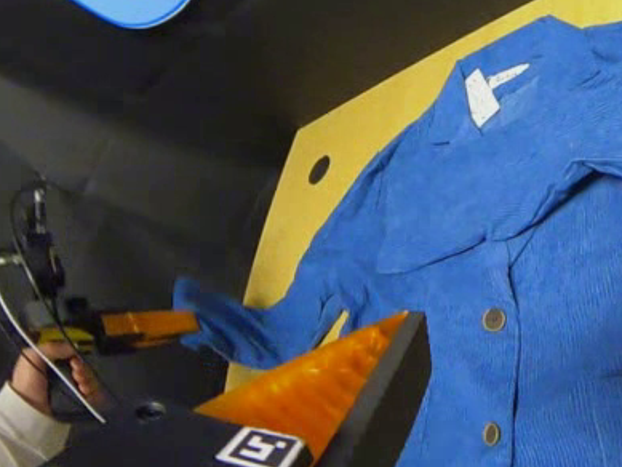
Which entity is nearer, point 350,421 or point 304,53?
point 350,421

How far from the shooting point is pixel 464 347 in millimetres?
406

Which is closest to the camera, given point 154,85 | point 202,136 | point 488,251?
point 488,251

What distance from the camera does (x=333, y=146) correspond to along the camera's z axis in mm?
808

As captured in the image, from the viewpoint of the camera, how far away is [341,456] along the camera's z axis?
0.308ft

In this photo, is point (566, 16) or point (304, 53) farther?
point (304, 53)

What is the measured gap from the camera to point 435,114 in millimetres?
589

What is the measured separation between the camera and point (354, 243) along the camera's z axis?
2.057 ft

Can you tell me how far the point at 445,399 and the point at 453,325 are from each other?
7.4 centimetres

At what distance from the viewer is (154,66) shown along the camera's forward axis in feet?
2.647

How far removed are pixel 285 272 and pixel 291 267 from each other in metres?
0.016

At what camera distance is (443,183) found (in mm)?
520

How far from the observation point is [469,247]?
1.466ft

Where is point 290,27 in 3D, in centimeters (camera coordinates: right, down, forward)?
(-4.5, -31.7, 67.7)

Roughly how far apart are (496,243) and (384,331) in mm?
307

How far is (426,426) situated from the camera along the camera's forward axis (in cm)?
41.1

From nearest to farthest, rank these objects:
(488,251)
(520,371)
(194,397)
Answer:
(520,371) < (488,251) < (194,397)

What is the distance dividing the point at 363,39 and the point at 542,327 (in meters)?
0.518

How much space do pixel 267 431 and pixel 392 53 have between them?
69.2cm

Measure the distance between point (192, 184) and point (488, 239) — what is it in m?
0.755

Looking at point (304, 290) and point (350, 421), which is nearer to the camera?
point (350, 421)

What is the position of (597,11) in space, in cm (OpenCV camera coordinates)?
(29.4, -26.6, 43.1)

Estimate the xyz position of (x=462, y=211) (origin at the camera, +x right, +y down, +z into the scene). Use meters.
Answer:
(0.145, -0.023, 0.475)
